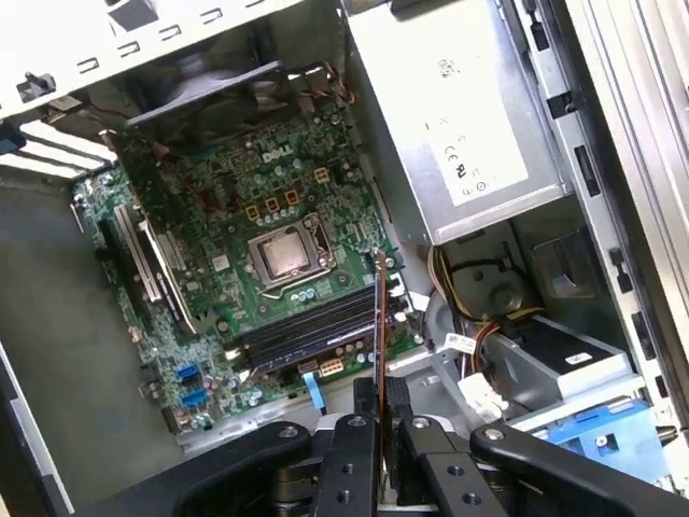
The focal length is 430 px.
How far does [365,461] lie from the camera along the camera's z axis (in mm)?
94

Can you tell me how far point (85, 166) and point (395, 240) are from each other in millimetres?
273

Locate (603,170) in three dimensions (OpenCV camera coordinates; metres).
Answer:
(0.132, -0.047, 0.215)

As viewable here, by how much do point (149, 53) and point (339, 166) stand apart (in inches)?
7.31

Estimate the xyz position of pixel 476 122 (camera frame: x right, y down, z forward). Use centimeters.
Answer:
(7.0, -7.5, 22.5)

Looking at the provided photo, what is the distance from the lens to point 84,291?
13.60 inches

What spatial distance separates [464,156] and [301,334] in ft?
0.700

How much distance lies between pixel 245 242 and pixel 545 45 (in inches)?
10.40

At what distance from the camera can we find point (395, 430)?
124 mm

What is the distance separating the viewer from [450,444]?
0.106m

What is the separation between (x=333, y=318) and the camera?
0.371m

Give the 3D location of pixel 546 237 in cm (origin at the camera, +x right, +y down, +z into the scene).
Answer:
(14.2, -1.8, 29.9)

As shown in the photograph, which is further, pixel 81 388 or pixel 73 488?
pixel 81 388

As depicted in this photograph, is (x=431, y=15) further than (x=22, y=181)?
No

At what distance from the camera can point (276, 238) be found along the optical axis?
14.49 inches

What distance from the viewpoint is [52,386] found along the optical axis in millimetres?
277

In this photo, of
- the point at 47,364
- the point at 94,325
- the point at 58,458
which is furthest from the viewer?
the point at 94,325

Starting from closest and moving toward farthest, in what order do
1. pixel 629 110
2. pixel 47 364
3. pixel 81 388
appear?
pixel 629 110, pixel 47 364, pixel 81 388

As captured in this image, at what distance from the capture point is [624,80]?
20.4 centimetres

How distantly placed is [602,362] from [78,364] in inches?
13.59

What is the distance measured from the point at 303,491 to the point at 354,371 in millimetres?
279

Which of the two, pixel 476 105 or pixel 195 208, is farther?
pixel 195 208

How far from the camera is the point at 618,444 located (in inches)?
8.80
